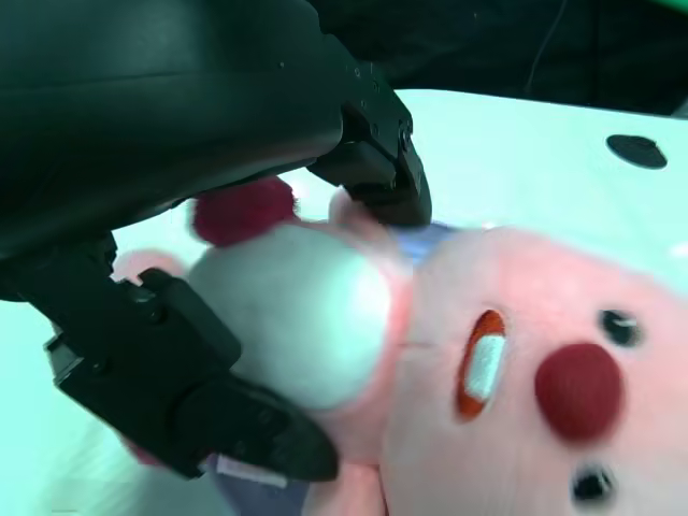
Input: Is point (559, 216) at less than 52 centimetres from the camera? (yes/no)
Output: yes
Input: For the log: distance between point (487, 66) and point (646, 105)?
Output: roughly 27.5 centimetres
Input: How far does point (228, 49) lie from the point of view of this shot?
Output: roughly 6.7 centimetres
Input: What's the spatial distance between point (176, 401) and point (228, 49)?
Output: roughly 6.4 centimetres
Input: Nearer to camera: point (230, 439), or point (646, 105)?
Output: point (230, 439)
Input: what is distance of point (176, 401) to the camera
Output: roughly 8.1 centimetres
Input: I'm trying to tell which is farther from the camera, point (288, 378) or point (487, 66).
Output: point (487, 66)
